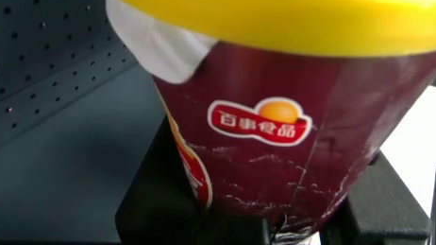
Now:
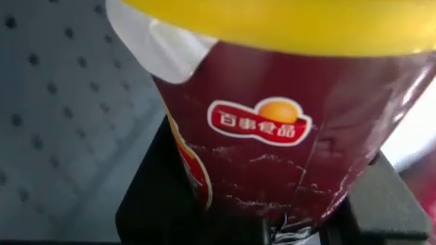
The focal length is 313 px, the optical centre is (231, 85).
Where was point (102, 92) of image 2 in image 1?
[92, 35]
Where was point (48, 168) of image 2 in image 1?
[45, 70]
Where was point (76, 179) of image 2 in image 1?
[59, 90]
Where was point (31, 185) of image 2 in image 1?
[32, 76]
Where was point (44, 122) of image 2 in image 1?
[53, 36]
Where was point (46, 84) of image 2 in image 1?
[62, 12]
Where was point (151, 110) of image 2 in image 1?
[121, 68]
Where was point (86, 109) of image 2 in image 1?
[79, 41]
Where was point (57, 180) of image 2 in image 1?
[47, 82]
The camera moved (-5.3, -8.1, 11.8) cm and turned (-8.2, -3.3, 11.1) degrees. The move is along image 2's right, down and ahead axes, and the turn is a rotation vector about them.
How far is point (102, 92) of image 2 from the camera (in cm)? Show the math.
In image 1: (92, 35)
Lens distortion: small
Without the rotation = (92, 35) rotated by (8.2, 3.3, -11.1) degrees = (98, 16)
Parallax in y = 16 − 92 = -76 px
Pixels from centre = 16 − 85 = -69 px
Depth = (focal length × move down − pixels from centre × move ahead) ÷ parallax = (313 × (-8.1) − (-69) × 11.8) ÷ (-76) = (-2535.3 − (-814.2)) ÷ (-76) = -1721.1 ÷ (-76) = 22.6 cm
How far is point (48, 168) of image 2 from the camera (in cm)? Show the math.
In image 1: (45, 70)
Lens distortion: small
Without the rotation = (45, 70) rotated by (8.2, 3.3, -11.1) degrees = (63, 60)
Parallax in y = 60 − 168 = -108 px
Pixels from centre = 60 − 85 = -25 px
Depth = (focal length × move down − pixels from centre × move ahead) ÷ parallax = (313 × (-8.1) − (-25) × 11.8) ÷ (-108) = (-2535.3 − (-295)) ÷ (-108) = -2240.3 ÷ (-108) = 20.7 cm
